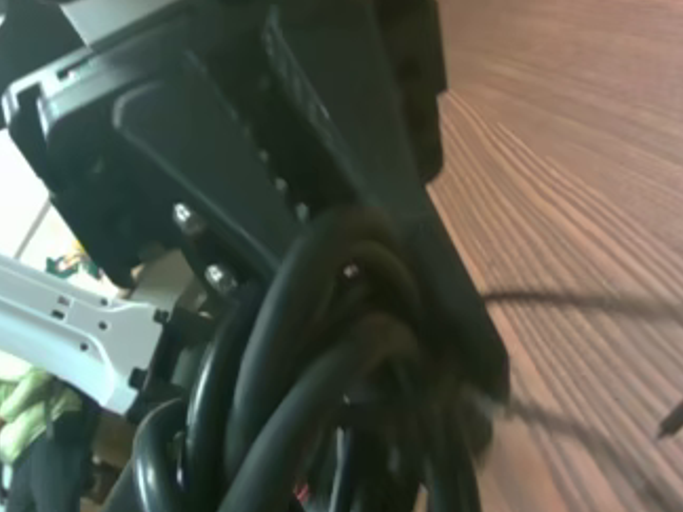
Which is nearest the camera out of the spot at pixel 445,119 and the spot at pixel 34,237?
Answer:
Should be the spot at pixel 445,119.
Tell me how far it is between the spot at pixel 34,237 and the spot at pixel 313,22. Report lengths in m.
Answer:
About 2.585 m apart.
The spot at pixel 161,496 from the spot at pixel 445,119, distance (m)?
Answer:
Just about 0.612 m.
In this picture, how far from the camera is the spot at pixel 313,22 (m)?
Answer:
0.129 m, roughly.
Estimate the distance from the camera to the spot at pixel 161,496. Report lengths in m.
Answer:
Close to 0.071 m.
